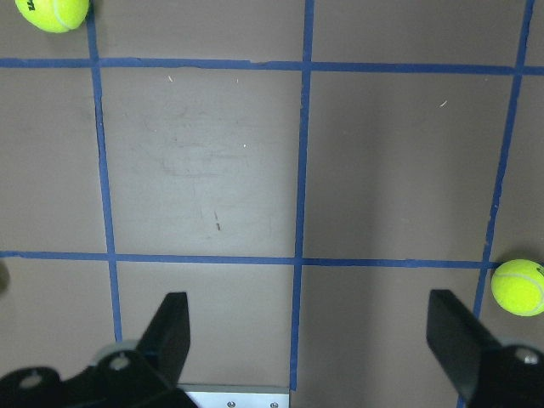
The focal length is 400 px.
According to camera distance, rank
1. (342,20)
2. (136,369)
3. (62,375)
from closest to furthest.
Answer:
(136,369)
(342,20)
(62,375)

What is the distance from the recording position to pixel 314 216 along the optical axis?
1.620ft

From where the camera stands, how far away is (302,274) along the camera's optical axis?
515 mm

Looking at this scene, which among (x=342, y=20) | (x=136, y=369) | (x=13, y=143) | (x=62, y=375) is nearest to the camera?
(x=136, y=369)

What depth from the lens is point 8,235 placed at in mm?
502

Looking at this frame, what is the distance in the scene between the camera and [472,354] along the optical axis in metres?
0.11

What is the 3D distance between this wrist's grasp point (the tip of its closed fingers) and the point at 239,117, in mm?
339

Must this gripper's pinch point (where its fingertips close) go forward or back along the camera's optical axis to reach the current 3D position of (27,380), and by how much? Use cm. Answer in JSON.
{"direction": "back", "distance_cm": 6.9}

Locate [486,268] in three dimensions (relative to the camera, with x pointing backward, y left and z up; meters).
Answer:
(-0.510, -0.267, -0.084)

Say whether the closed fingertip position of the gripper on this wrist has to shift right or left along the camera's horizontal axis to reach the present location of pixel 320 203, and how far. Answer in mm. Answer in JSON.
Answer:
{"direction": "right", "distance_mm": 39}

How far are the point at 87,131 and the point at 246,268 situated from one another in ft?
0.83

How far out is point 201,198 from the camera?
48.9 centimetres

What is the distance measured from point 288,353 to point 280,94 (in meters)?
0.34

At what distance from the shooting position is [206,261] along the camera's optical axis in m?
0.51

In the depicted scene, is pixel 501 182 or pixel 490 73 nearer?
pixel 490 73

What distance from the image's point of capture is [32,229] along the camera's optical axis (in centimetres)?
50.1

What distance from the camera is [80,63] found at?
17.64 inches

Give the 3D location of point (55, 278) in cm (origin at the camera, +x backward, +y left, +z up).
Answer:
(-51.8, 29.2, -9.9)

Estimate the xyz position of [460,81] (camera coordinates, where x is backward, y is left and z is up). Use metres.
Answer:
(-0.452, -0.206, 0.138)

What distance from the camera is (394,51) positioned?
0.44m

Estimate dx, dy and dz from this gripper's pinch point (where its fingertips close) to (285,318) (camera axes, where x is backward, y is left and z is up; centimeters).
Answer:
(-37.2, 0.3, -11.6)

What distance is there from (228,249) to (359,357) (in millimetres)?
237

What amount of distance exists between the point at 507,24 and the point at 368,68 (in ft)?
0.52

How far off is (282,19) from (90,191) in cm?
30.5

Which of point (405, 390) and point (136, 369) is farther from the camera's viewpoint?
point (405, 390)

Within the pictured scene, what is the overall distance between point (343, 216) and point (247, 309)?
0.585 feet

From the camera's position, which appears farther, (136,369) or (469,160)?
(469,160)
